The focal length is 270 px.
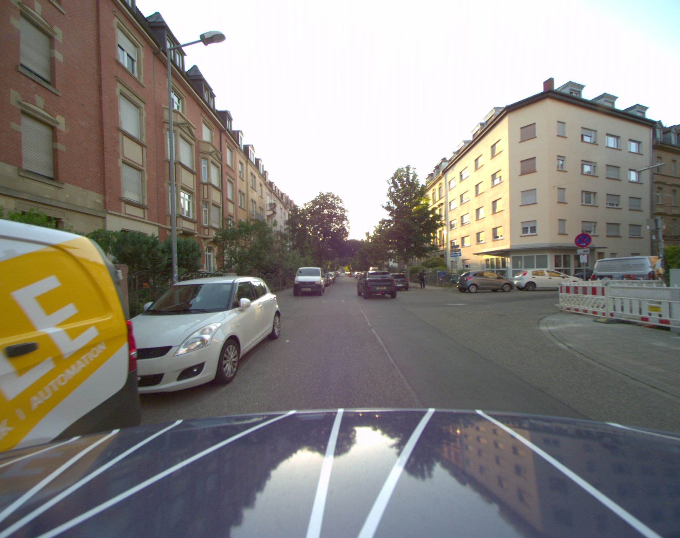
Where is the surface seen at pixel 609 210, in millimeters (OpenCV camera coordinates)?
(25888, -5550, 25803)

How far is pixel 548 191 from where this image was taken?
23.0 m

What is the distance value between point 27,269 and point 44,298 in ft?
0.57

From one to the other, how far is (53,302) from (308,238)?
45820 mm

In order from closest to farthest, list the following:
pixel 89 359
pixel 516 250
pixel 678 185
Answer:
pixel 89 359 → pixel 516 250 → pixel 678 185

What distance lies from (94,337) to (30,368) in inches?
13.6

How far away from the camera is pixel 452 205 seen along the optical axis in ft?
126

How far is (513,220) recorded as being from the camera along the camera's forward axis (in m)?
24.8

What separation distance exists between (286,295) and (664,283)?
1747cm

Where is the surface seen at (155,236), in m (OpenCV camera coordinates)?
(-11.00, -1.93, 16.15)

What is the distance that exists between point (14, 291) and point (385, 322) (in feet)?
25.1

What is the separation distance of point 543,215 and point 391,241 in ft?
42.9

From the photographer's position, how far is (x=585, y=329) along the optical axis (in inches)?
288

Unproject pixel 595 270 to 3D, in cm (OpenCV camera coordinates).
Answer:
(1077, 8, 1125)

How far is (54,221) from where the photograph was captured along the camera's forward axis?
10681mm

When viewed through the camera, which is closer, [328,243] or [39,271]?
[39,271]

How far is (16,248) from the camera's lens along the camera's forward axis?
4199 millimetres

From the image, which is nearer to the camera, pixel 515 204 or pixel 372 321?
pixel 372 321

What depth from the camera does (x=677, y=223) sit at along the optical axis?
30.2 m

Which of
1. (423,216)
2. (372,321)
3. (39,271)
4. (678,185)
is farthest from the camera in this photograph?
(678,185)

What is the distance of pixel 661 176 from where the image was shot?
95.5ft

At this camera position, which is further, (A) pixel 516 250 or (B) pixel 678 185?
(B) pixel 678 185

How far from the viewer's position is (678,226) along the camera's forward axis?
30189 mm
